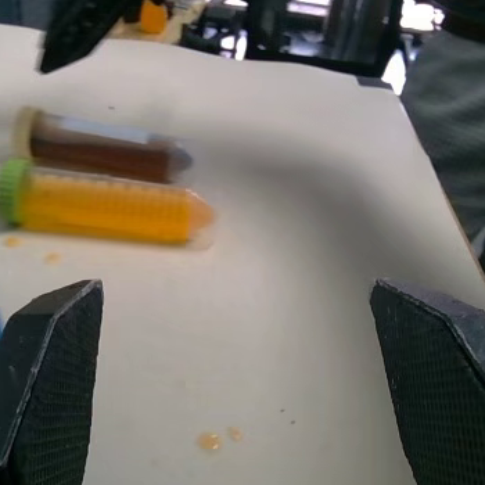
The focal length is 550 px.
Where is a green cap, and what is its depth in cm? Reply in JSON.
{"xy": [14, 173], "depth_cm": 27.5}
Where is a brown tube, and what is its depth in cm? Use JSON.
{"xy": [72, 144], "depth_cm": 33.2}
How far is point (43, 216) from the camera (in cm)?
28.5
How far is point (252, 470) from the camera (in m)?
0.185
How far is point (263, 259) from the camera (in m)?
0.287
